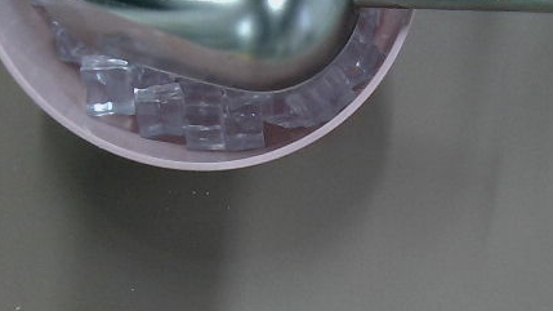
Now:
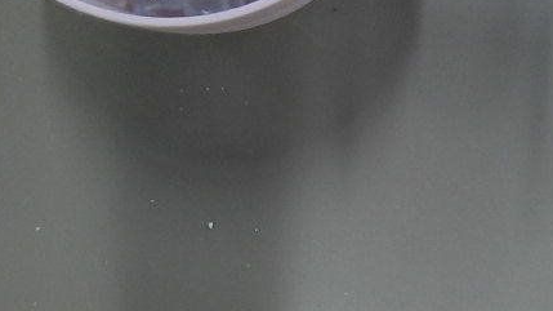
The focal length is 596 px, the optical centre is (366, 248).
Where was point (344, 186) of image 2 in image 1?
[308, 290]
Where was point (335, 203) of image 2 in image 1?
[298, 304]
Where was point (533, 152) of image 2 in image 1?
[473, 275]
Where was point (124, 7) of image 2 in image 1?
[129, 128]
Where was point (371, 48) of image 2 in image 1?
[343, 172]
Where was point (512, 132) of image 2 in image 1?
[457, 256]
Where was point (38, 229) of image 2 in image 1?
[12, 305]
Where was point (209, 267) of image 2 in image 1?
out of view
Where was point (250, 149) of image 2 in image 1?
[226, 249]
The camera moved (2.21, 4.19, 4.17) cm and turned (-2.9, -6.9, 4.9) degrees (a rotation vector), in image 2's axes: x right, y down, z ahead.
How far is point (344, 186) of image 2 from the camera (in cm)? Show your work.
Same point in image 1: (308, 290)
Lens distortion: small
Corrected for the turn = (308, 290) rotated by (2.9, 6.9, -4.9) degrees = (382, 261)
Shift in y = 261 − 186 = 75 px
Pixels from centre = 261 − 248 = 13 px
Depth = (focal length × move down − pixels from centre × move ahead) / shift = (596 × 4.19 − 13 × 4.17) / 75 = (2497.24 − 54.21) / 75 = 2443.03 / 75 = 32.6 cm
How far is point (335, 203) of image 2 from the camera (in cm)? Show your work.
Same point in image 1: (298, 304)
Lens distortion: small
Corrected for the turn = (298, 304) rotated by (2.9, 6.9, -4.9) degrees = (374, 276)
Shift in y = 276 − 203 = 73 px
Pixels from centre = 276 − 248 = 28 px
Depth = (focal length × move down − pixels from centre × move ahead) / shift = (596 × 4.19 − 28 × 4.17) / 73 = (2497.24 − 116.76) / 73 = 2380.48 / 73 = 32.6 cm
